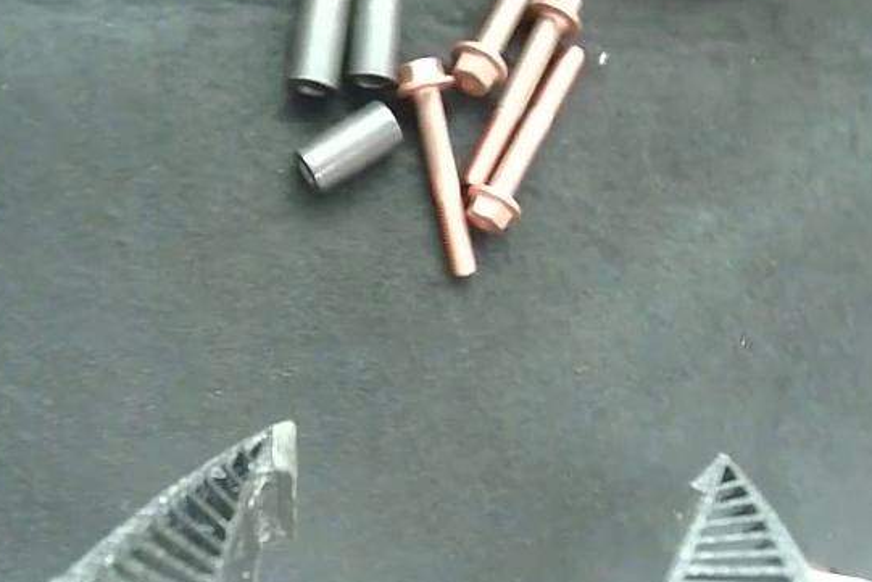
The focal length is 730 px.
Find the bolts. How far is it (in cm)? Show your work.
Position in the image: (442, 168)
Edges: (422, 58), (448, 267)
Apparent size = sqrt((448 - 422)^2 + (267 - 58)^2) = 211 px
Real size: about 7.3 cm
Distance from the camera = focal length * real size / apparent size = 730 * 7.3 / 211 = 25.3 cm
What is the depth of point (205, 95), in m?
0.25
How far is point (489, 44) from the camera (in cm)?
25.1
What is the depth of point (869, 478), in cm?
30.1
